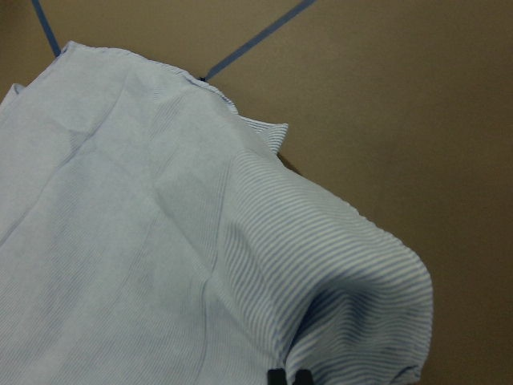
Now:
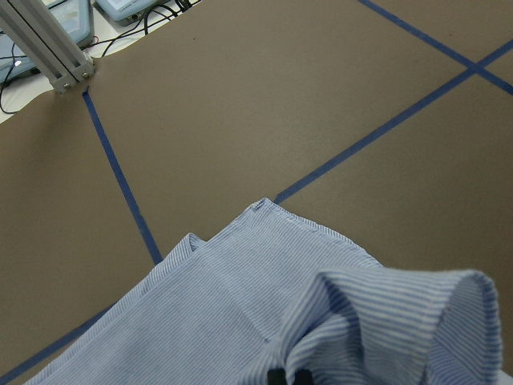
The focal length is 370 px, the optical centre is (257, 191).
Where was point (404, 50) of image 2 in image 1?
out of view
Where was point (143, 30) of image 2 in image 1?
out of view
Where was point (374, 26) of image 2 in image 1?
out of view
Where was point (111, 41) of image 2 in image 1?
out of view
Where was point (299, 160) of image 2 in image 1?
[233, 33]
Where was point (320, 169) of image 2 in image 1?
[253, 40]
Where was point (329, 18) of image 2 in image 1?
out of view
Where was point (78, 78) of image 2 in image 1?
out of view
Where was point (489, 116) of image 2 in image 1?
out of view
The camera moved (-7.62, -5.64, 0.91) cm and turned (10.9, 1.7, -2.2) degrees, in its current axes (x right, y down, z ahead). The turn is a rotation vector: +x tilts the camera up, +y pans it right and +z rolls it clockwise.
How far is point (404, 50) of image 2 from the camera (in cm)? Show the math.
In image 1: out of view, so can't triangulate
Depth by eye ≈ 43.9 cm
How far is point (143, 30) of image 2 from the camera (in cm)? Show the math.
In image 1: out of view, so can't triangulate
Depth by eye ≈ 81.0 cm
